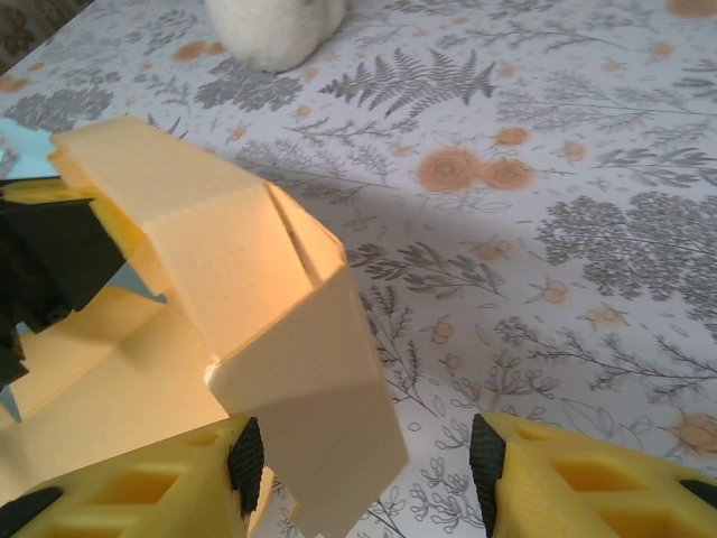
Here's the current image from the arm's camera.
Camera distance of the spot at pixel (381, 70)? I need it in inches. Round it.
Around 16 inches.
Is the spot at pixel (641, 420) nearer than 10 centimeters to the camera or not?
no
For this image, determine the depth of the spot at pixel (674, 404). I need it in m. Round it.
That's 0.21 meters.
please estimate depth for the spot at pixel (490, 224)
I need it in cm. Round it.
I'd estimate 29 centimeters.
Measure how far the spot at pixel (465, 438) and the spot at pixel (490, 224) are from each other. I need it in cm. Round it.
Close to 14 centimeters.
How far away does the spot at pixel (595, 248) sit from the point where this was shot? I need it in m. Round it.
I'd estimate 0.26 meters.
